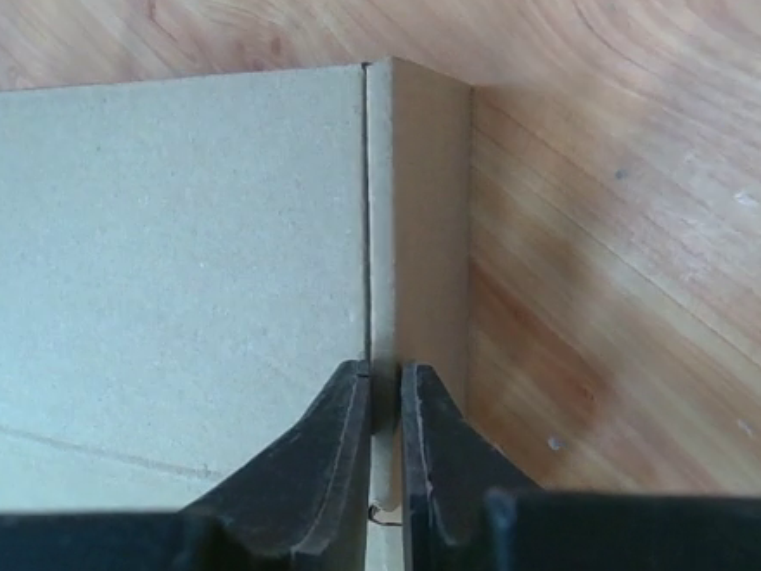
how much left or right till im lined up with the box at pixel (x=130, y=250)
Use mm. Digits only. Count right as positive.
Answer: -53
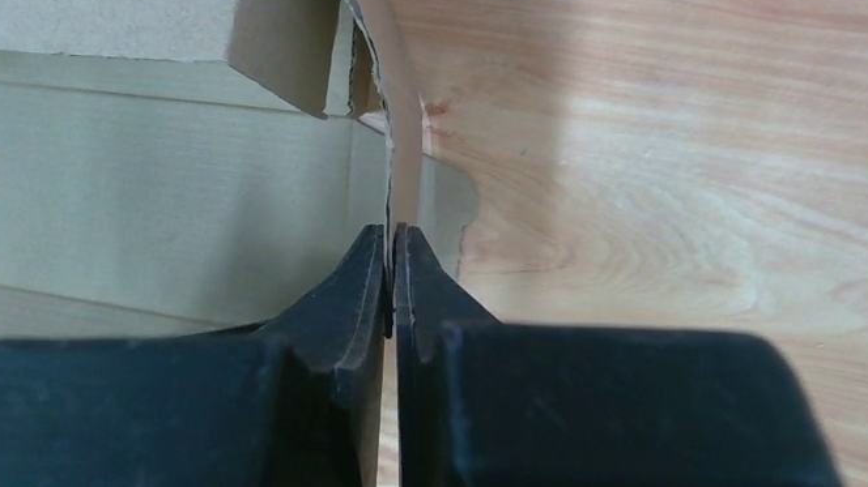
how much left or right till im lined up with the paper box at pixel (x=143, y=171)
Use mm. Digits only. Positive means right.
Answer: -95
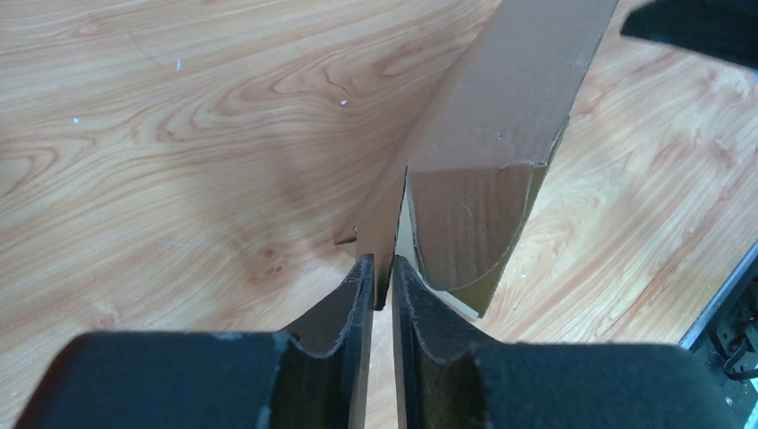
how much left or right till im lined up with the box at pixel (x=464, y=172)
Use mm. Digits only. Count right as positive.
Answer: 29
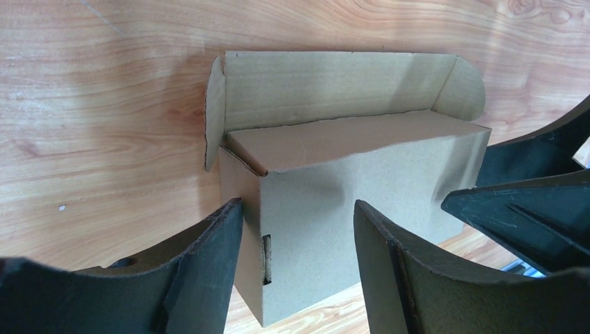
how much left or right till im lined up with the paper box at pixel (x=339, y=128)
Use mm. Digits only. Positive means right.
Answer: 25
